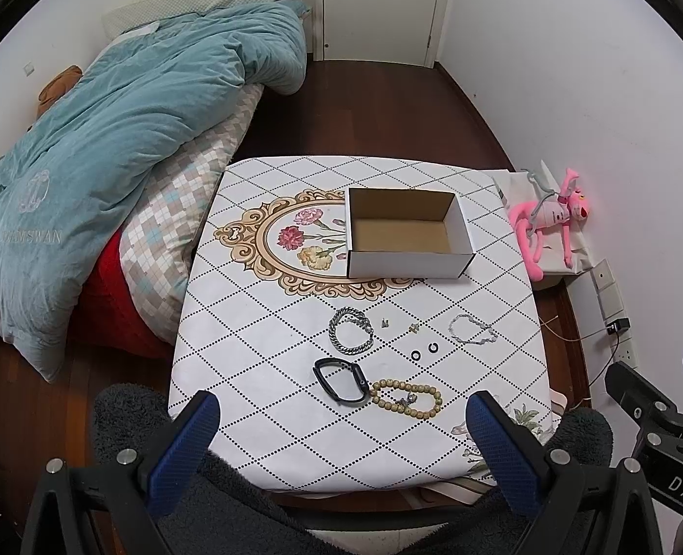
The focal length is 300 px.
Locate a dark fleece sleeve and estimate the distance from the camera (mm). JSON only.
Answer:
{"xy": [288, 534], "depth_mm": 250}

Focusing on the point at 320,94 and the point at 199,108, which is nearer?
the point at 199,108

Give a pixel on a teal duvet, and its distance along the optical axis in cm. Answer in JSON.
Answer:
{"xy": [108, 158], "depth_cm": 36.4}

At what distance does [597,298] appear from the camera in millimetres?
701

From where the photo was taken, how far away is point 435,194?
0.452 m

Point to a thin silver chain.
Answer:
(473, 329)

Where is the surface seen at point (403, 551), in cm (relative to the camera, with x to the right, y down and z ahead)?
(8.0, 34.2, 25.2)

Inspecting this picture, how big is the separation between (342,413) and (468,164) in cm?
134.2

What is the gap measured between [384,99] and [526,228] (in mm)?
1218

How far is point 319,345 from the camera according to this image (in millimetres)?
394

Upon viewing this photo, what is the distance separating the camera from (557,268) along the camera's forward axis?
2.527 ft

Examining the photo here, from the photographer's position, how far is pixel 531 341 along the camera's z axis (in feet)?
1.311

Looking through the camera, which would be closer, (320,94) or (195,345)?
(195,345)

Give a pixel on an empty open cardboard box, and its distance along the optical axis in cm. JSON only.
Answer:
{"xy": [410, 232], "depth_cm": 48.8}

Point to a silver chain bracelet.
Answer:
(351,329)

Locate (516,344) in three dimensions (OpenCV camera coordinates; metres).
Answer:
(0.272, 0.099, 0.399)

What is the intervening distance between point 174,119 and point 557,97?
122.1 centimetres

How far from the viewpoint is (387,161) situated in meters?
0.584

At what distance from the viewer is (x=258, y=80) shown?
80.5 centimetres

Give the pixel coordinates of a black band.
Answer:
[340,381]

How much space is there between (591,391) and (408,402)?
2.717ft

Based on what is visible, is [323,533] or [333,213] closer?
[323,533]

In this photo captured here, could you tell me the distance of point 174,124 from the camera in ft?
1.525
